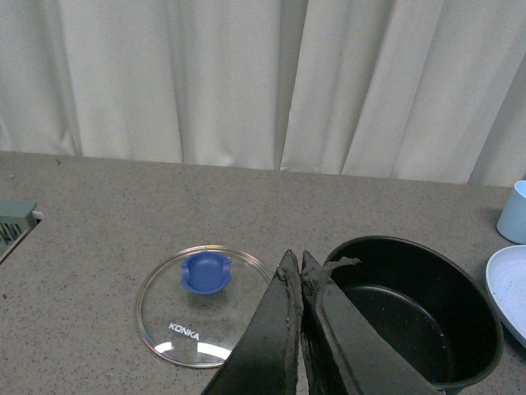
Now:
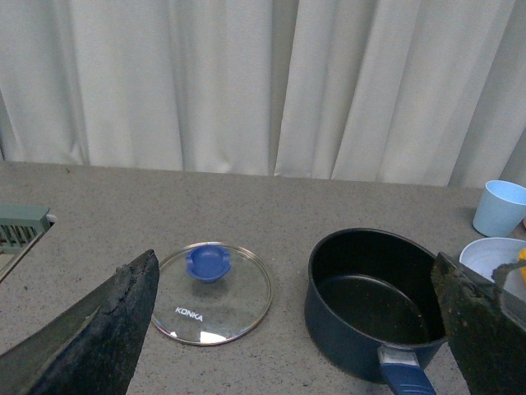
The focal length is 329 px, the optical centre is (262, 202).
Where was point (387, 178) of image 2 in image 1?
[402, 174]
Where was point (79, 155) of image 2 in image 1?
[70, 145]
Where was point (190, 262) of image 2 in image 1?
[186, 272]
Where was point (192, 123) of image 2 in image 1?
[192, 112]
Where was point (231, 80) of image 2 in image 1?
[234, 65]
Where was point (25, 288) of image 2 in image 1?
[4, 296]
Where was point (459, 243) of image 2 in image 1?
[483, 249]
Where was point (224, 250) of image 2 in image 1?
[225, 258]
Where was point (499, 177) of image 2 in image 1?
[525, 173]
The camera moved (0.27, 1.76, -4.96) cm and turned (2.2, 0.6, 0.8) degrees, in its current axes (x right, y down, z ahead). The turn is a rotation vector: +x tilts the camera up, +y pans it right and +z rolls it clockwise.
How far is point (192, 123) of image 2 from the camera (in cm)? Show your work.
In image 1: (192, 112)
Lens distortion: small
Corrected for the turn = (192, 112) rotated by (-2.2, -0.6, -0.8) degrees = (188, 126)
Parallax in x = 188 - 192 = -4 px, too small to triangulate
Depth by eye ≈ 66.4 cm
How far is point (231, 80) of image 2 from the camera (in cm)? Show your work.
In image 1: (234, 65)
Lens distortion: small
Corrected for the turn = (234, 65) rotated by (-2.2, -0.6, -0.8) degrees = (229, 80)
Parallax in x = 229 - 231 = -2 px, too small to triangulate
Depth by eye ≈ 59.7 cm
